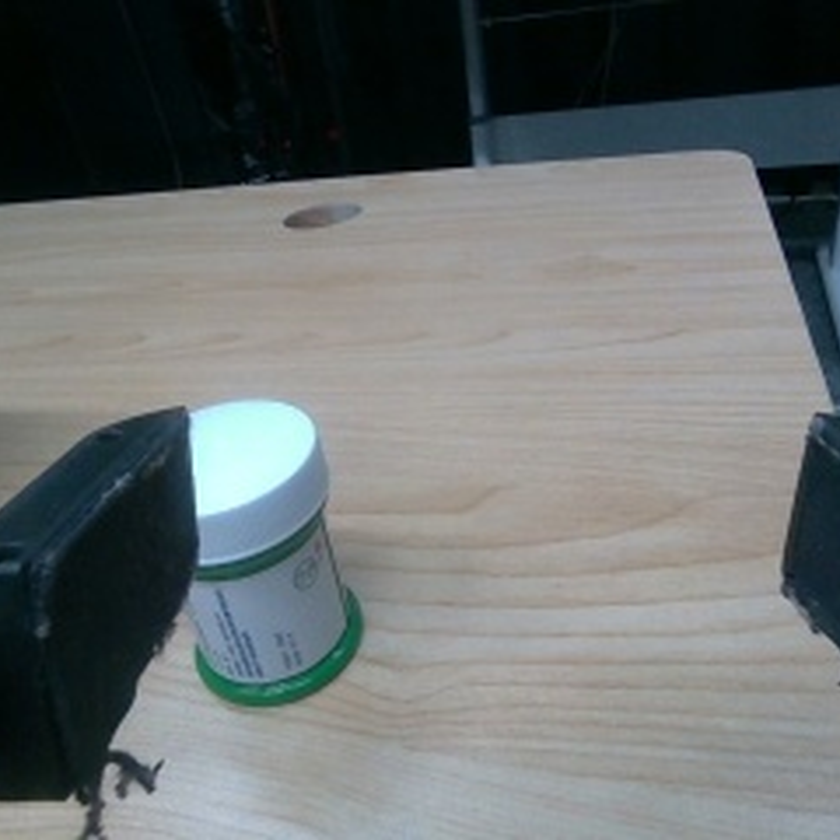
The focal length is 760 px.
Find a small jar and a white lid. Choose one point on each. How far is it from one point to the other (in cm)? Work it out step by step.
Small jar: pixel (274, 610), depth ~ 15.5 cm
White lid: pixel (253, 439), depth ~ 15.6 cm
Gap in the image plane ~ 3.5 cm
Depth gap = 15.6 - 15.5 = 0.1 cm
Distance = sqrt(gap in the image plane**2 + depth gap**2) = sqrt(3.5**2 + 0.1**2) = 3.5 cm
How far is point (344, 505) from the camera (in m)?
0.223
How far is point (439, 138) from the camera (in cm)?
204.2
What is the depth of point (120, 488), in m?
0.078
